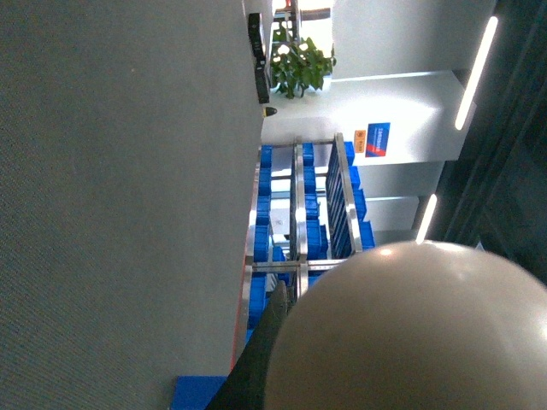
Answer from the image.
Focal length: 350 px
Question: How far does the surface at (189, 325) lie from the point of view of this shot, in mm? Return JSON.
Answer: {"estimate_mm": 487}

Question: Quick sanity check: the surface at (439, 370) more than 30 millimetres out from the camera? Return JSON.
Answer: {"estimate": true}

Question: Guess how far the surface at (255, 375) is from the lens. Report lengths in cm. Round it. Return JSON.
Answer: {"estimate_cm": 8}

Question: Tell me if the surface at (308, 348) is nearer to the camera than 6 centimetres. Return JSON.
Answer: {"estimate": false}

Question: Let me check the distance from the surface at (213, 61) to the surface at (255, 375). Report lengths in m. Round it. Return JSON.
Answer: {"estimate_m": 0.74}

